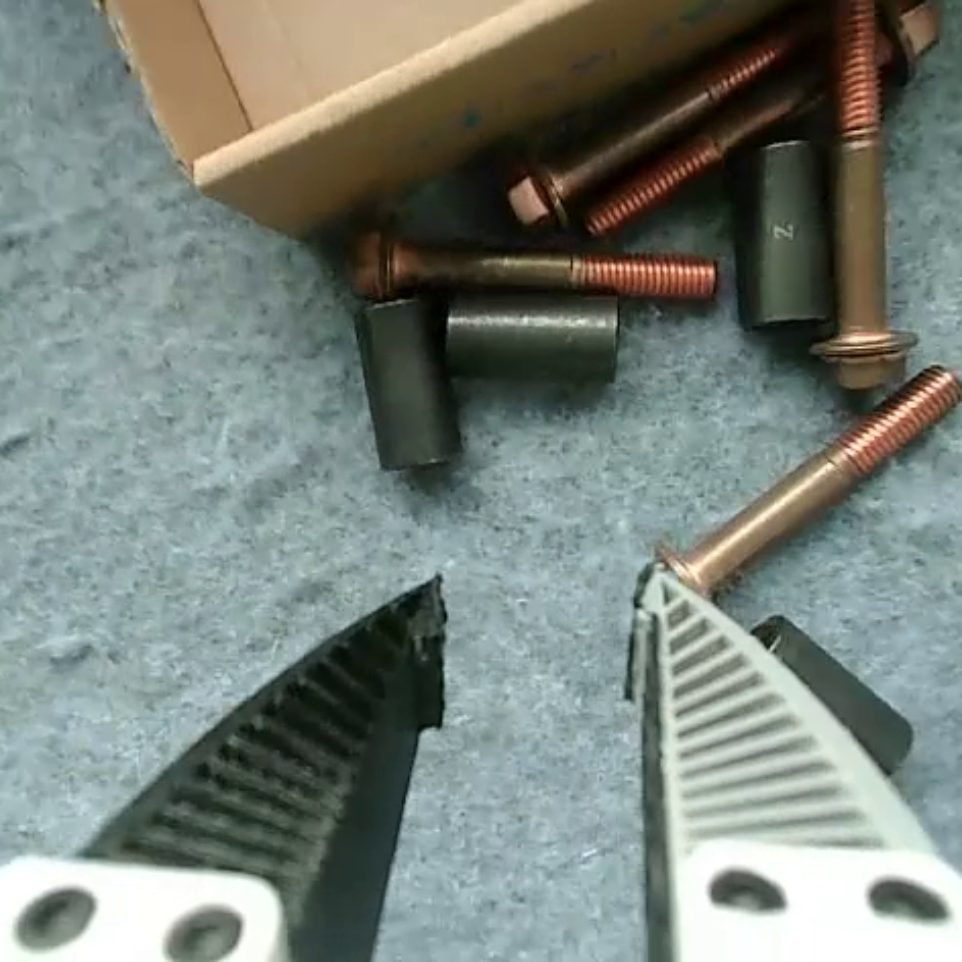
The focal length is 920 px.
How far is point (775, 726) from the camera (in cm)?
9.7
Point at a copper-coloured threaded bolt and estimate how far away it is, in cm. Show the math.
Pixel: (545, 192)
Edge pixels: (519, 217), (783, 19)
Size in pixels = sqrt((783 - 519)**2 + (217 - 19)**2) = 330 px
Real size ~ 6.4 cm
Depth = focal length * real size / size in pixels = 920 * 6.4 / 330 = 17.8 cm
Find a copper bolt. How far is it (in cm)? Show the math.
Pixel: (390, 268)
Edge pixels: (353, 265), (716, 265)
Size in pixels = 716 - 353 = 363 px
Real size ~ 7.3 cm
Depth = focal length * real size / size in pixels = 920 * 7.3 / 363 = 18.5 cm
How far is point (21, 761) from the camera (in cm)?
21.8
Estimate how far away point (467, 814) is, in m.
0.206
